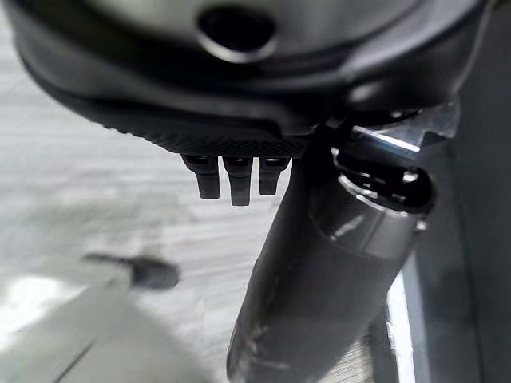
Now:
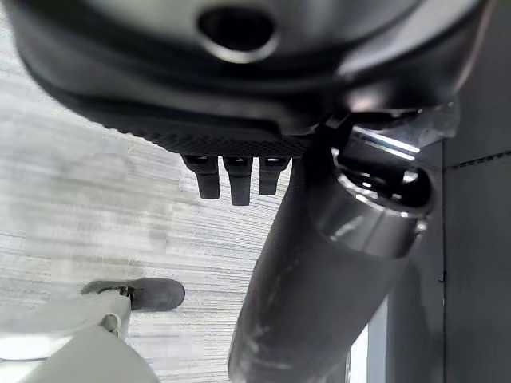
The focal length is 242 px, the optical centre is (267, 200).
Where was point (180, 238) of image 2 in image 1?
hidden
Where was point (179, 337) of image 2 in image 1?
[231, 245]
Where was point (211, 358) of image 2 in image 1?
hidden
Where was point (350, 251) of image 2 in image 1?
on the gripper
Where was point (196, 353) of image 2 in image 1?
[248, 257]
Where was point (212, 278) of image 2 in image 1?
hidden
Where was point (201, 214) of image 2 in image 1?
hidden
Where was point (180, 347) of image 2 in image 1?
[234, 253]
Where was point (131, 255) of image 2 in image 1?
[171, 181]
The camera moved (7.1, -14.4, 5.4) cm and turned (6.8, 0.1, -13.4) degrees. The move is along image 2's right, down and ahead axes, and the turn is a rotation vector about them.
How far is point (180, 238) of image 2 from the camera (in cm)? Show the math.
Same point in image 1: hidden, so can't triangulate
Depth ~ 55.1 cm
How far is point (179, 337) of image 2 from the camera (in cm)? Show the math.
Same point in image 1: (231, 245)
Lens distortion: small
With the camera's turn undone = (231, 245) rotated by (-6.8, -0.1, 13.4) degrees = (216, 265)
Disparity in y = 265 - 337 = -72 px
Pixels from centre = 265 - 200 = 65 px
Depth = (focal length * move down - pixels from centre * move ahead) / disparity = (242 * (-14.4) - 65 * 5.4) / (-72) = (-3484.8 - 351) / (-72) = -3835.8 / (-72) = 53.3 cm
